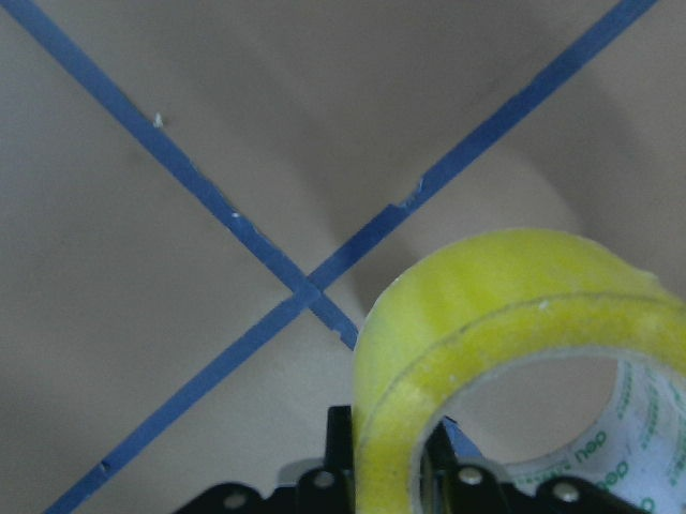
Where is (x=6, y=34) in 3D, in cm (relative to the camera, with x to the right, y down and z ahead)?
(-13.1, -8.6, 19.1)

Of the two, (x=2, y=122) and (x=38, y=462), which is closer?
(x=2, y=122)

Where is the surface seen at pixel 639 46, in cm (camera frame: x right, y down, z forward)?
(11.7, -8.4, 19.7)

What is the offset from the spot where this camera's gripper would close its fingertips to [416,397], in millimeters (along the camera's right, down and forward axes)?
(5, -24, -40)

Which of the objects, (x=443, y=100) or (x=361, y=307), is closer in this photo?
(x=443, y=100)

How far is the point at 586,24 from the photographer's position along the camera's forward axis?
0.638 ft

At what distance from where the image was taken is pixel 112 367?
0.767 ft

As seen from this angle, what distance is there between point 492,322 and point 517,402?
150mm

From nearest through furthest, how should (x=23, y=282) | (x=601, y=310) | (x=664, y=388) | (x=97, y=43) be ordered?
(x=601, y=310), (x=664, y=388), (x=97, y=43), (x=23, y=282)

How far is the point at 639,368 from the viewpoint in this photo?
158mm

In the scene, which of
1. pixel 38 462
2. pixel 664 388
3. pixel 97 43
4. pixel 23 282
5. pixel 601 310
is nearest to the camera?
pixel 601 310

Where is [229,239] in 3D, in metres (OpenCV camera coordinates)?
(-0.050, -0.008, 0.217)

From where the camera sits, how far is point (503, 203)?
0.705 feet

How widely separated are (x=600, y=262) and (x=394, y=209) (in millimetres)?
97

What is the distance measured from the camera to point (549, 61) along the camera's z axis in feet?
0.651

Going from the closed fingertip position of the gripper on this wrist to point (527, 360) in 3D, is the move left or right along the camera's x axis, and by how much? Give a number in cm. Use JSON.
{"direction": "right", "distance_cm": 3.1}

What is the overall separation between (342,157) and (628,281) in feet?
0.396

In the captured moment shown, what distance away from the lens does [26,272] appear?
21.9cm

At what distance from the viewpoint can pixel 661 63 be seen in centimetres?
19.9

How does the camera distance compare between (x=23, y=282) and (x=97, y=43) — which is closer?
(x=97, y=43)

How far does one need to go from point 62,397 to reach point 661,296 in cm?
26.3

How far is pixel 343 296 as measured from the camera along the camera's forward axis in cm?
22.6

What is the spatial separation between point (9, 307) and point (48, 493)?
10.4 centimetres

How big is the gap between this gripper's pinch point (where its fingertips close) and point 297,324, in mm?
82

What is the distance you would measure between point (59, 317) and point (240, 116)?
0.124m

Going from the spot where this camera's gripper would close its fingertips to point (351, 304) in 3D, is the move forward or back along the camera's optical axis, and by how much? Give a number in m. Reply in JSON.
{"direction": "forward", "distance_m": 0.067}

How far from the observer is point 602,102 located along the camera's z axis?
0.203 m
